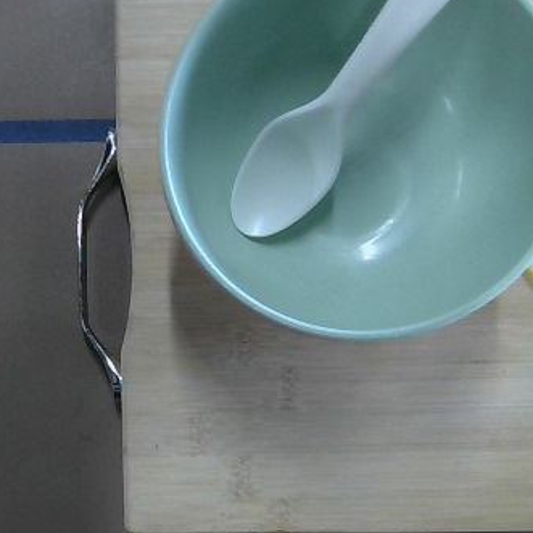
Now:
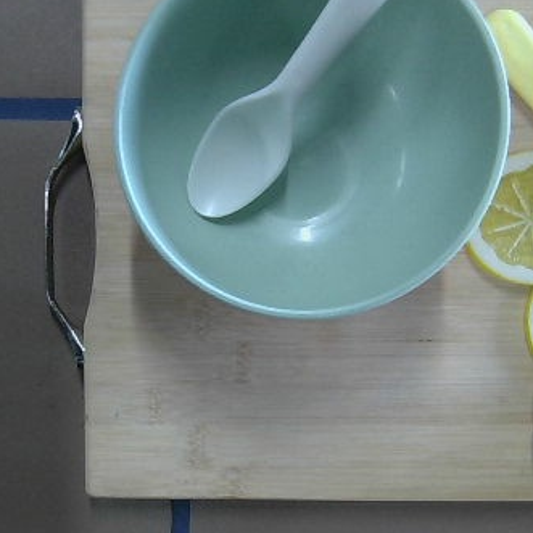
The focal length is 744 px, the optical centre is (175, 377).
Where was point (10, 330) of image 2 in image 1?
[43, 360]
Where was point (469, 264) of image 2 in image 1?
[524, 281]
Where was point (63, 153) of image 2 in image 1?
[97, 175]
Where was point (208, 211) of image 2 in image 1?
[253, 230]
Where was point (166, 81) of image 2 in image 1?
[210, 95]
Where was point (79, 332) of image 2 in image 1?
[116, 360]
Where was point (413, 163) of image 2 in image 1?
[469, 175]
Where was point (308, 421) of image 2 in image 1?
[359, 449]
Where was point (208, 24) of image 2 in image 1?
[253, 36]
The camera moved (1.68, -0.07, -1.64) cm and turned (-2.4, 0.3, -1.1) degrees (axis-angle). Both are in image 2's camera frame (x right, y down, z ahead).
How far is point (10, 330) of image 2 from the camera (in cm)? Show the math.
In image 1: (43, 360)
Lens distortion: small
Corrected for the turn = (43, 360) rotated by (2.4, -0.3, 1.1) degrees = (39, 326)
Disparity in x = 39 - 10 = 29 px
Pixels from centre = 39 - 175 = -136 px
Depth = (focal length × move right - pixels from centre × move ahead) / disparity = (744 × 1.68 - (-136) × (-1.64)) / 29 = (1249.92 - 223.04) / 29 = 1026.88 / 29 = 35.4 cm
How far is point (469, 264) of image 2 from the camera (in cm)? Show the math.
In image 1: (524, 281)
Lens distortion: small
Corrected for the turn = (524, 281) rotated by (2.4, -0.3, 1.1) degrees = (523, 256)
Disparity in x = 523 - 469 = 54 px
Pixels from centre = 523 - 175 = 348 px
Depth = (focal length × move right - pixels from centre × move ahead) / disparity = (744 × 1.68 - 348 × (-1.64)) / 54 = (1249.92 - (-570.72)) / 54 = 1820.64 / 54 = 33.7 cm
